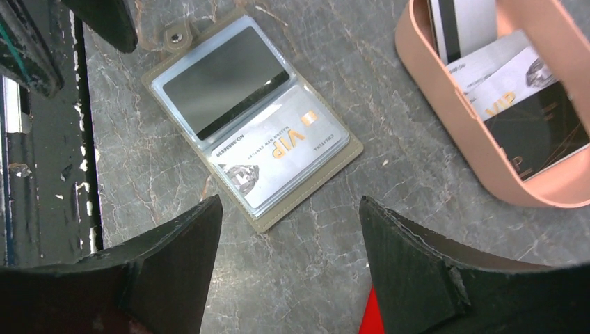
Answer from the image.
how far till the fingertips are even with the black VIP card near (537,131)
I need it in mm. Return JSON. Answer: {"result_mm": 83}
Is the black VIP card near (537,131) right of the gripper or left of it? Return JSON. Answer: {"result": "right"}
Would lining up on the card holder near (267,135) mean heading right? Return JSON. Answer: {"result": false}
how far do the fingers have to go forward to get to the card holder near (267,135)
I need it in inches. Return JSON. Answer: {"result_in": 3.2}
